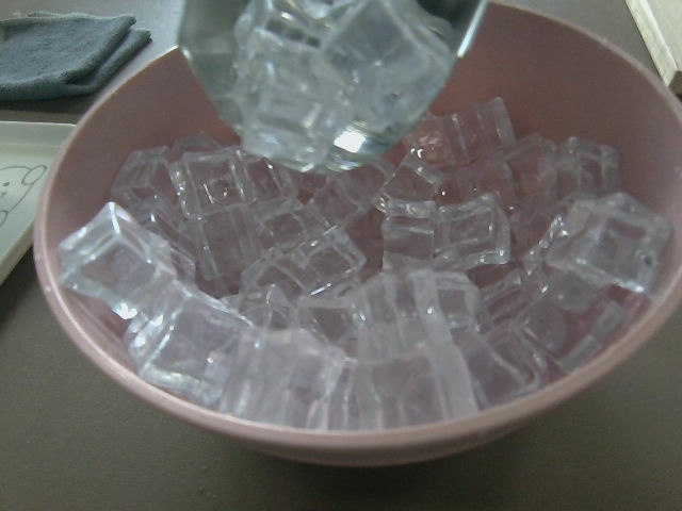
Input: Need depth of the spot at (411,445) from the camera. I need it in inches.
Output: About 4.0 in.
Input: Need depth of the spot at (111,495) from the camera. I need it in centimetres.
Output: About 18.5 cm.
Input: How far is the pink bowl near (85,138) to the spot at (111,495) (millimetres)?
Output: Looks like 132 mm.
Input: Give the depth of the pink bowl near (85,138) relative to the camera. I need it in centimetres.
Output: 17.3 cm.
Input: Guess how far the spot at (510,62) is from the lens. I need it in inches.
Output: Somewhere near 8.3 in.
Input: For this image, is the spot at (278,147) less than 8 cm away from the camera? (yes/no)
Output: no
